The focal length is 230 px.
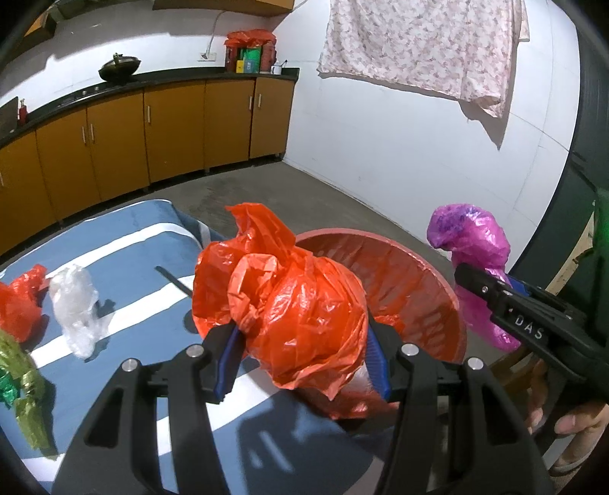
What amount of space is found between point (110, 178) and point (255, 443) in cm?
160.0

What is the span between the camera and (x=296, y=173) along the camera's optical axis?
182.5cm

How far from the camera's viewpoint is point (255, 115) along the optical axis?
152.3 cm

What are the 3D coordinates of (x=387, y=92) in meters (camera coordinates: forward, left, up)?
(1.085, -0.490, 0.915)

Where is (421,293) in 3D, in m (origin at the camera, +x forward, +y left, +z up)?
(0.333, -0.186, -0.070)

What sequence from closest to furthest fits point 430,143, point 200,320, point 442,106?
point 200,320, point 442,106, point 430,143

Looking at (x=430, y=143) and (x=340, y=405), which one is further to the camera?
(x=430, y=143)

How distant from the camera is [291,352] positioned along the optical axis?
0.084m

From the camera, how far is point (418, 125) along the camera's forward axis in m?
1.047

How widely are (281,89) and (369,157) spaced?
89.0 cm

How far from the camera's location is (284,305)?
0.291 feet

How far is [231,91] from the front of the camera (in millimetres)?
1277

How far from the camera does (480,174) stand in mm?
897

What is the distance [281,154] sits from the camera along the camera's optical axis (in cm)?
196.2

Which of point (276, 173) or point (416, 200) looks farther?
point (276, 173)

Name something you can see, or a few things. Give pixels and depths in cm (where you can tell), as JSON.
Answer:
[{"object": "clear bag", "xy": [76, 305]}, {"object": "red bin", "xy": [438, 274], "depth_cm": 31.4}, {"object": "knotted orange bag", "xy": [289, 305], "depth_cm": 8.9}, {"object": "green wrapper", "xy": [25, 386]}, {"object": "striped table", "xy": [126, 267], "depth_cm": 23.1}]

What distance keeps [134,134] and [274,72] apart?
121.1 cm

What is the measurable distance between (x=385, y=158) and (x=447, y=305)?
123.4 centimetres
